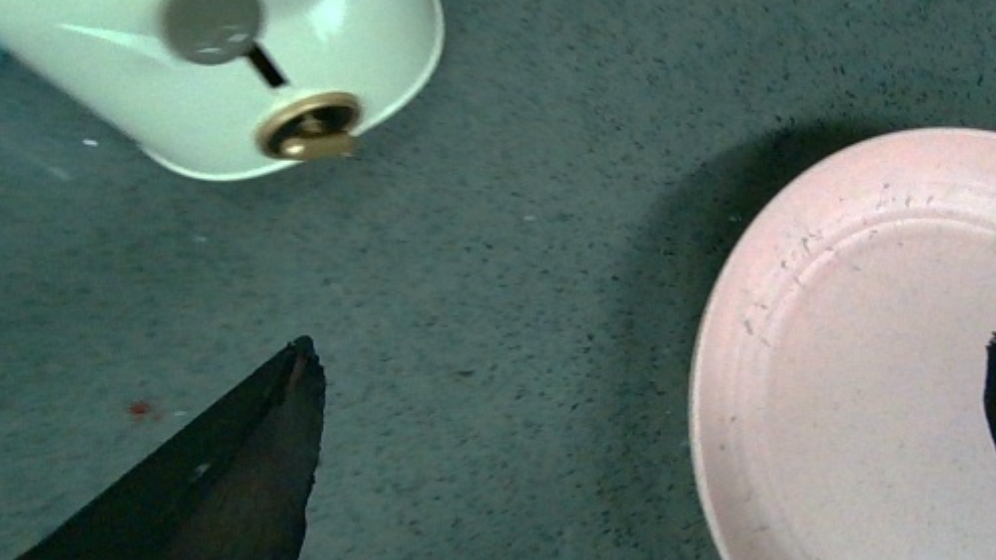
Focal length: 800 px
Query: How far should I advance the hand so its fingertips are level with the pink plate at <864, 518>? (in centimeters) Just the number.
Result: 11.9
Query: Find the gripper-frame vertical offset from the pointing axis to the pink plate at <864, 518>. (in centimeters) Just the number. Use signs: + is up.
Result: -18.6
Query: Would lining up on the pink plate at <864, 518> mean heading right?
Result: yes
